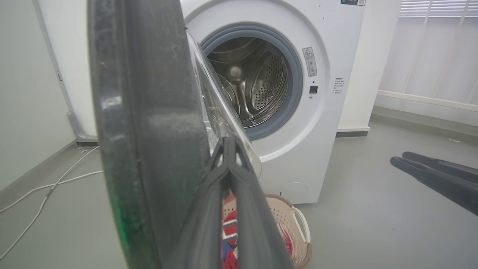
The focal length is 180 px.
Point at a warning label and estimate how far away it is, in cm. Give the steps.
Pixel: (307, 51)
Opposite edges: (307, 47), (313, 75)
Size in the image = √((313 − 307)² + (75 − 47)²) = 29 px
Actual size ≈ 7.9 cm
Depth = focal length × actual size ÷ size in the image = 180 × 7.9 ÷ 29 = 49.0 cm
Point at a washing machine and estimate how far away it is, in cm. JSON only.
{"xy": [278, 44], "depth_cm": 48.3}
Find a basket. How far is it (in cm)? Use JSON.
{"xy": [284, 212], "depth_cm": 58.1}
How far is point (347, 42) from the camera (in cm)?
47.7
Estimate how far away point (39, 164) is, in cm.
87.4
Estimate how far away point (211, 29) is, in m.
0.467
